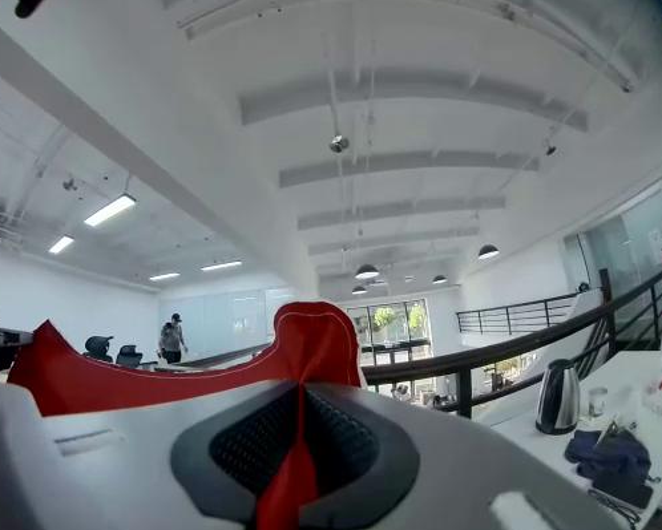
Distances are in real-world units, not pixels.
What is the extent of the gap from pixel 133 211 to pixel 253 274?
3.57 meters

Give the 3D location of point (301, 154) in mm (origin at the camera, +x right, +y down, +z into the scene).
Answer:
(-439, -1778, 3017)

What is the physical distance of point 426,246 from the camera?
244.50 inches

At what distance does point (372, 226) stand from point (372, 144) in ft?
7.80

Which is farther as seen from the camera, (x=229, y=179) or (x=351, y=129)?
(x=351, y=129)

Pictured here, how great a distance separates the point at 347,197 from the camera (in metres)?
4.17

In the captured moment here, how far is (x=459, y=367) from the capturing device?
2.432 feet

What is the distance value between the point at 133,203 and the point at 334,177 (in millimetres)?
3081

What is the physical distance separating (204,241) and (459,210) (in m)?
6.65

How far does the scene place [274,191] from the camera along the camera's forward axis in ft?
11.21

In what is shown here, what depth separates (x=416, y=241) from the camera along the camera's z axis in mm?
5701

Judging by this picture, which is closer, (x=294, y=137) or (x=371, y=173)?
(x=294, y=137)

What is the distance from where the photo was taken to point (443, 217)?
196.09 inches

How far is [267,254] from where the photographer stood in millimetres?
2732

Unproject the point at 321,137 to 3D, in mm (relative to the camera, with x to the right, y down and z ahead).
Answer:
(-104, -1888, 2742)

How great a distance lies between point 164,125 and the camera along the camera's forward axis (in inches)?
35.74

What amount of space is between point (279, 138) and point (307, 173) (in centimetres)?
86.1

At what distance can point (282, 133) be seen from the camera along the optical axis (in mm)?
2548

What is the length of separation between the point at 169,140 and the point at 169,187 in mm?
328

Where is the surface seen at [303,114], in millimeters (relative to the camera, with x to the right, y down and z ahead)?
(-299, -1972, 2313)

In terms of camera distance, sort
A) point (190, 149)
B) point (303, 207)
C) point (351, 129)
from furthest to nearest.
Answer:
point (303, 207)
point (351, 129)
point (190, 149)

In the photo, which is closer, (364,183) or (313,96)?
(313,96)

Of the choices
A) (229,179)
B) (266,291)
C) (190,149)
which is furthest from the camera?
(266,291)
